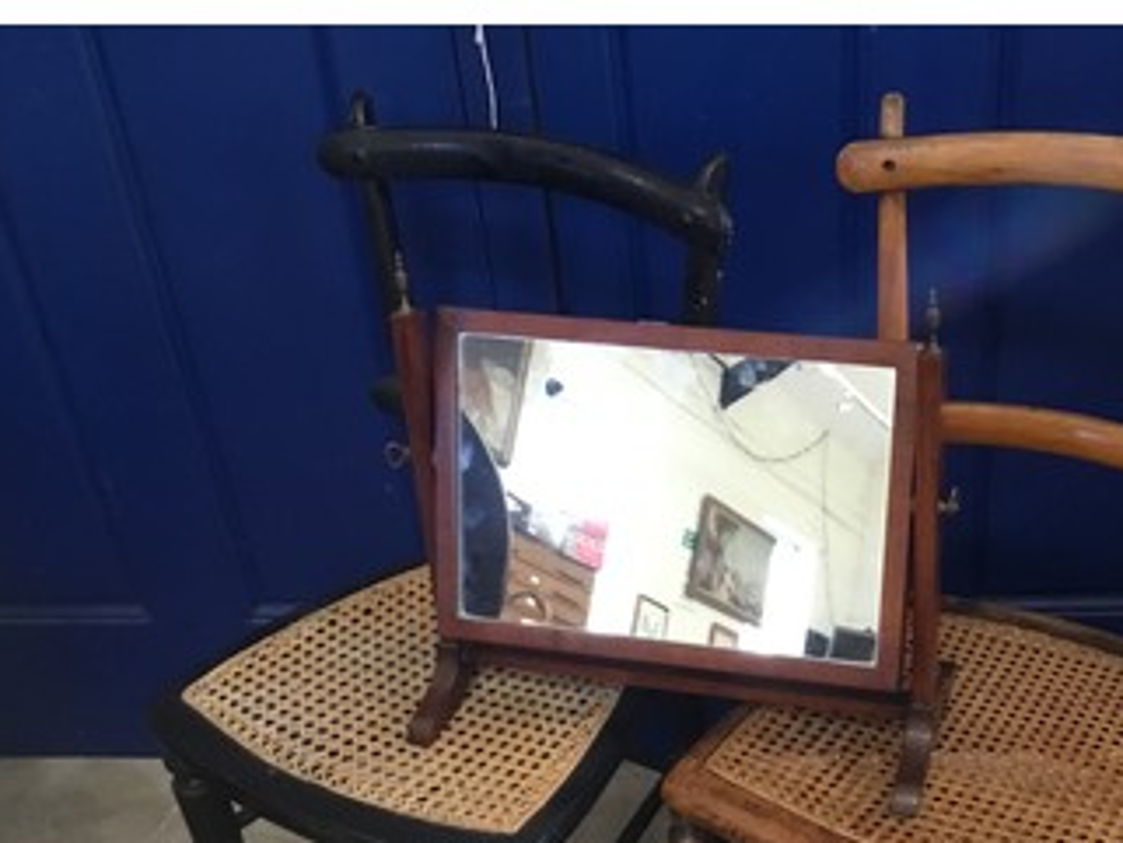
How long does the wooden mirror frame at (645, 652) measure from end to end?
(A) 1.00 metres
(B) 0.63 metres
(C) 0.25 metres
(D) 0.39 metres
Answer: D
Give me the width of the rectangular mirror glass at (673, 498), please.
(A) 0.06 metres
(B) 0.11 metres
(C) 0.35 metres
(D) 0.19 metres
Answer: C
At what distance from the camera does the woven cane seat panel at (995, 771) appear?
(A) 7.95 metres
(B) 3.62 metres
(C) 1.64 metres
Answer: C
